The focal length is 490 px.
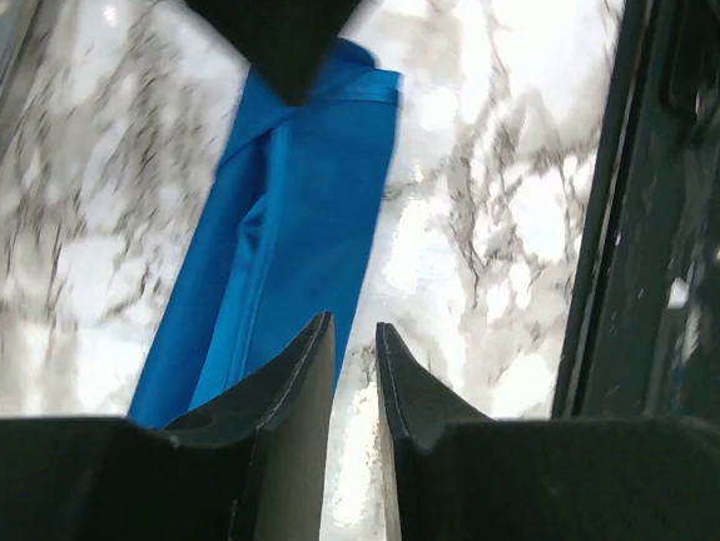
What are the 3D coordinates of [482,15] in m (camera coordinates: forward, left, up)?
(0.298, -0.075, 0.156)

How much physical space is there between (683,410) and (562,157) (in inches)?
6.89

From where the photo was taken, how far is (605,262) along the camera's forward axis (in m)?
0.30

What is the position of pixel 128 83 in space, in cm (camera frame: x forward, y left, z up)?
(25.1, 11.8, 9.5)

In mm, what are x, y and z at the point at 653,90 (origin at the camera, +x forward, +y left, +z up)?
(317, -194, 119)

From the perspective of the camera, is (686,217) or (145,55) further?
(686,217)

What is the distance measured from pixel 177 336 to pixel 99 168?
93mm

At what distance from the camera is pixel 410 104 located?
11.10 inches

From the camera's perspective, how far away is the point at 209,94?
259mm

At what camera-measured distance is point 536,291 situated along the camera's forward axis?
0.29 metres

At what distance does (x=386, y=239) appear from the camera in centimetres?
27.2

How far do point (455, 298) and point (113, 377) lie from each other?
181 millimetres

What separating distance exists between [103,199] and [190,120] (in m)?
0.06

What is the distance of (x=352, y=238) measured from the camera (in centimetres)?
24.8

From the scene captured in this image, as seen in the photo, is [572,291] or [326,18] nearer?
[326,18]

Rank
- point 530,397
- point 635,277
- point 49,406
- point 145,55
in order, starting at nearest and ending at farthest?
point 49,406, point 145,55, point 530,397, point 635,277

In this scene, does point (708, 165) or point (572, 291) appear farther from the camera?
point (708, 165)

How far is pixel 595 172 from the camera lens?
0.999 ft

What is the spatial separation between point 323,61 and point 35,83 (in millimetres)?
160

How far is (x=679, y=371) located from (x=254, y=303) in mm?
264

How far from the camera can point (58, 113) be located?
243mm

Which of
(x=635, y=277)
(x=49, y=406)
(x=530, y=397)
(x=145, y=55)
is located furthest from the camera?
(x=635, y=277)

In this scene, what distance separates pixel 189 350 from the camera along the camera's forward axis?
0.23m
